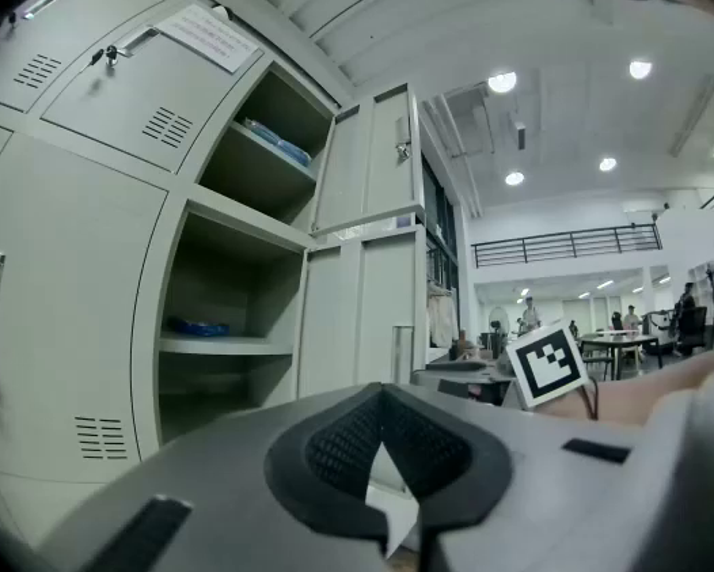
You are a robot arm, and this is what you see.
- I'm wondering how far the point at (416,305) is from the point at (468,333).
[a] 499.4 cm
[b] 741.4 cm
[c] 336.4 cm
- a
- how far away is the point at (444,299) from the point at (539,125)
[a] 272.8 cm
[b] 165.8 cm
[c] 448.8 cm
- c
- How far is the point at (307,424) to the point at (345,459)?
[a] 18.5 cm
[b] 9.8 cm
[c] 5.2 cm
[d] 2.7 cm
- d
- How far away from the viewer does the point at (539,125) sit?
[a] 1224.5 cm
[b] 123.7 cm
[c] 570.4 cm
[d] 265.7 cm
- d
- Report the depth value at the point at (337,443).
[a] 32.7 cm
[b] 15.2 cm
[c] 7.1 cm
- c
